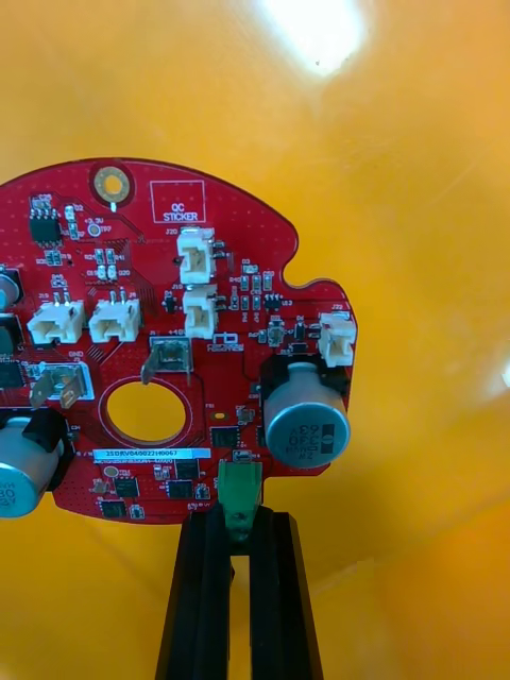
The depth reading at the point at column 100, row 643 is 0.18 m.
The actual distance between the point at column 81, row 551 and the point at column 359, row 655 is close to 0.13 m.
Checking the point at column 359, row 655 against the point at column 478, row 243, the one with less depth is the point at column 478, row 243.
